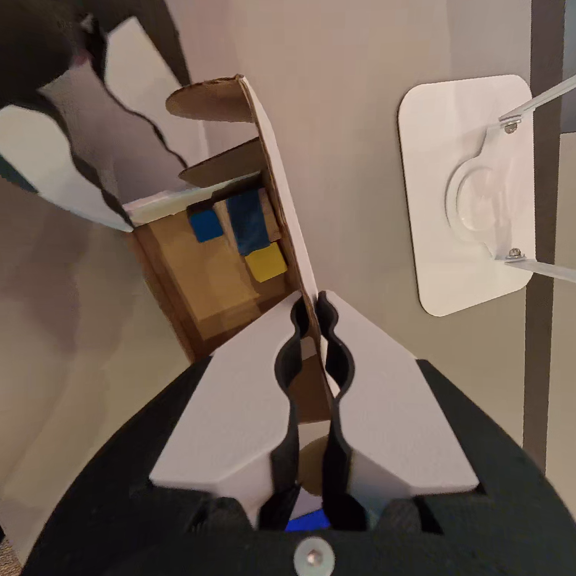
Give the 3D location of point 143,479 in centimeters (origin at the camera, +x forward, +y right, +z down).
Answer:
(6.3, -2.7, 3.7)

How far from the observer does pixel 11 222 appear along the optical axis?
0.260 metres

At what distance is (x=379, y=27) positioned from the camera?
32.1cm

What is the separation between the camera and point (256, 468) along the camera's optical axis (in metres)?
0.064

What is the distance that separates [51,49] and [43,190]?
0.095 m

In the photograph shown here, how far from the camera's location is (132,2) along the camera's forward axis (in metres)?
0.149

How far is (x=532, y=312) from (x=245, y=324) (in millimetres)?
364

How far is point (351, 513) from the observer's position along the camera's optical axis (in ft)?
1.057

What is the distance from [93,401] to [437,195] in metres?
0.371

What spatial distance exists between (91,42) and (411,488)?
200 mm

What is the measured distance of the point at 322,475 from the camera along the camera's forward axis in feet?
1.114

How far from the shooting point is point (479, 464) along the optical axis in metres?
0.061

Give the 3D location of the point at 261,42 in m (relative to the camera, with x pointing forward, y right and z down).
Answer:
(0.295, -0.018, -0.189)

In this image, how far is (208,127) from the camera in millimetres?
290

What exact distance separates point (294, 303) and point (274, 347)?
0.082 feet

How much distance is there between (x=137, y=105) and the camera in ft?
0.571

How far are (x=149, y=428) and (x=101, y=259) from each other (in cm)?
23.6

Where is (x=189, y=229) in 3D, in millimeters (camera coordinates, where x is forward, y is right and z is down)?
(284, -76, -43)
